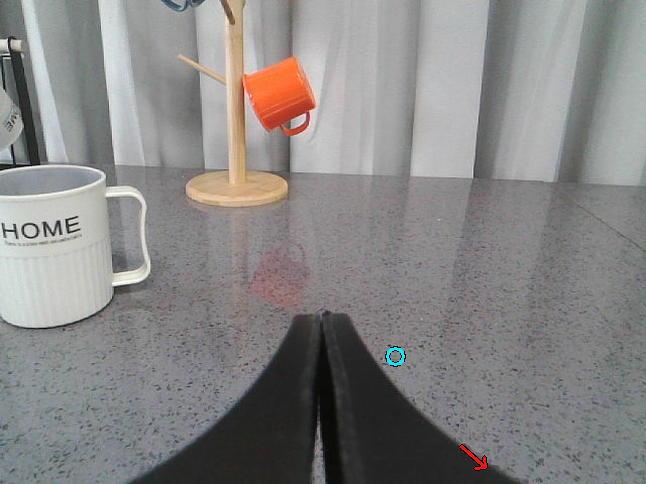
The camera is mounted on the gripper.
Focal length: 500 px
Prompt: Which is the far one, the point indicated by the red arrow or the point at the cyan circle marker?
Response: point at the cyan circle marker

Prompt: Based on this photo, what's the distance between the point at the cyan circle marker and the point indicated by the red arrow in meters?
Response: 0.278

